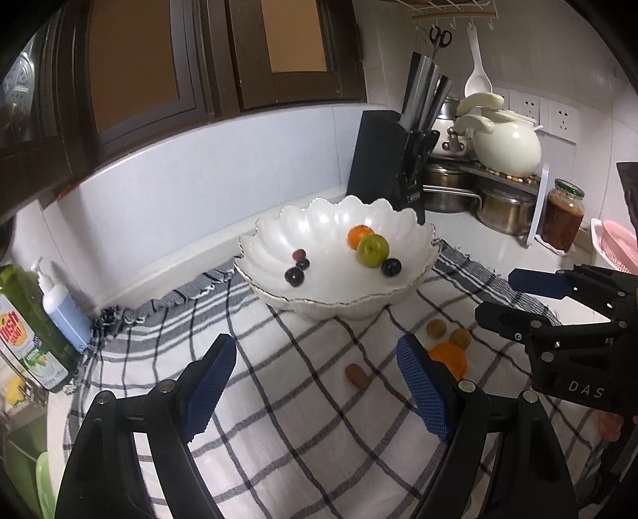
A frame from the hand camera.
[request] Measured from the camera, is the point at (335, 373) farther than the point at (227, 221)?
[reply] nope
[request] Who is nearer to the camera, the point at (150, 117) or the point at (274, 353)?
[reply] the point at (274, 353)
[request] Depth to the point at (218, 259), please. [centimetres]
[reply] 42.8 centimetres
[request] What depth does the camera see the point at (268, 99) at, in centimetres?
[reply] 41.5 centimetres
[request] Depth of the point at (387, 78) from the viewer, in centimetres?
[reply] 47.4 centimetres
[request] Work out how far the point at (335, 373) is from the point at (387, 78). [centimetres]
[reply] 67.3 centimetres
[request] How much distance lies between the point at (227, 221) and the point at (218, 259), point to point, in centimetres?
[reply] 7.2 centimetres
